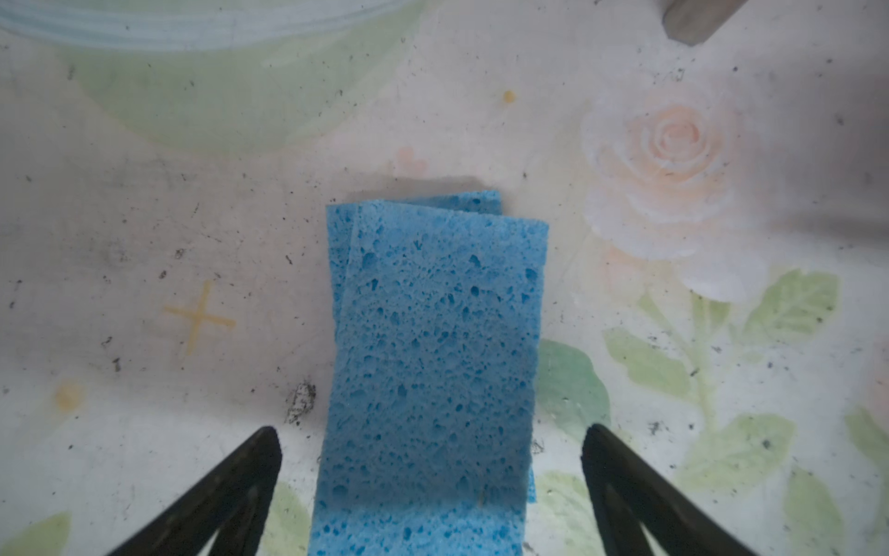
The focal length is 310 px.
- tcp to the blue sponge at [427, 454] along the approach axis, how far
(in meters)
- roughly 0.010 m
